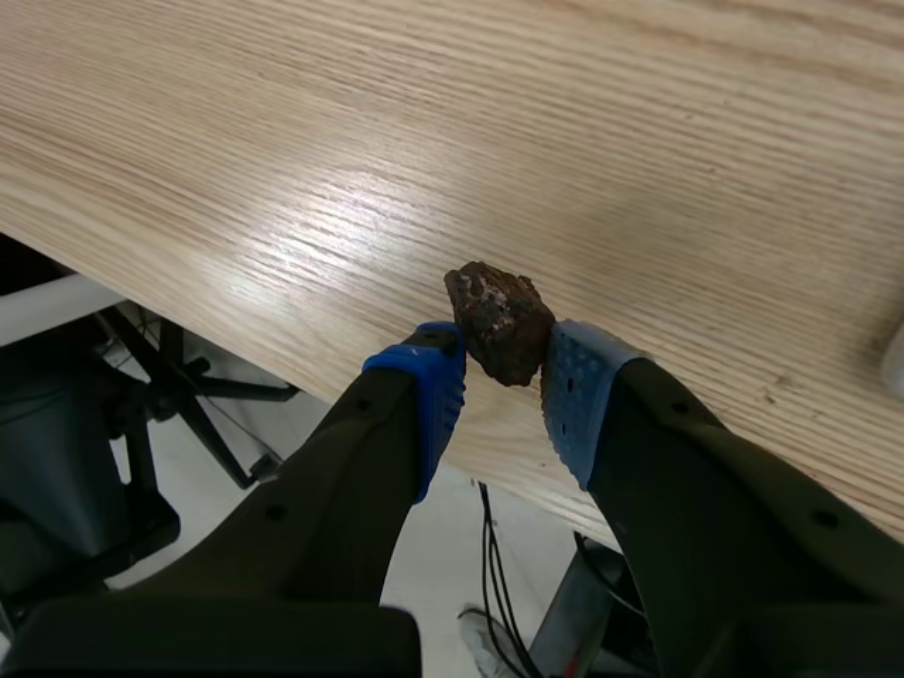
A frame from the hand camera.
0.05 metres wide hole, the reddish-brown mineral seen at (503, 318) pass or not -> Yes
